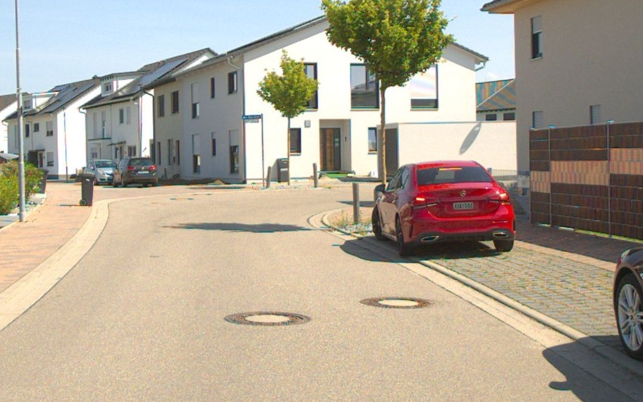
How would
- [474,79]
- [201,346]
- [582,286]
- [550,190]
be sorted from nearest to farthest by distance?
[201,346]
[582,286]
[550,190]
[474,79]

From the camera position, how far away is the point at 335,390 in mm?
6796

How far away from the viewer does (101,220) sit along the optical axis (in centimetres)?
2350

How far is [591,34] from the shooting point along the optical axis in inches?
1076

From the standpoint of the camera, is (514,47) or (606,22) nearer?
(606,22)

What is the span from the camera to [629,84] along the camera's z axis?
25.7m

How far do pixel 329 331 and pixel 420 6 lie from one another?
12856 mm

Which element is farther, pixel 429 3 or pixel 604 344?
pixel 429 3

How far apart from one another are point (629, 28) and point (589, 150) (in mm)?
8776

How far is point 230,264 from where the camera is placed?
567 inches

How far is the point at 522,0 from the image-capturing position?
29.7 metres

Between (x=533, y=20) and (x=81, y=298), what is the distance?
22.7 meters

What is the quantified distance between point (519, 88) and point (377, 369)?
82.3 ft

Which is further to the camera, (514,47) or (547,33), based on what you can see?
(514,47)

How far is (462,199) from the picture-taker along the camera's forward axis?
15144mm

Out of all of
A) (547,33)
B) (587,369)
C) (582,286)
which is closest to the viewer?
(587,369)

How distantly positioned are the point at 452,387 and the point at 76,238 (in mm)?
12045

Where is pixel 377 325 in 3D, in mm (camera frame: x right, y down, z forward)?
(521, 1114, 9382)

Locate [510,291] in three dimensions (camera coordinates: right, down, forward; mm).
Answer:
(2166, 985, 11589)

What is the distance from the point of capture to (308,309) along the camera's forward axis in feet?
33.4

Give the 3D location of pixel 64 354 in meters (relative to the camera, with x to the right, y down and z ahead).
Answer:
(-2.05, 1.17, 7.78)

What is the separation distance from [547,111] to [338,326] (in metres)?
21.8

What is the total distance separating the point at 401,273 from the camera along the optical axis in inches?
538
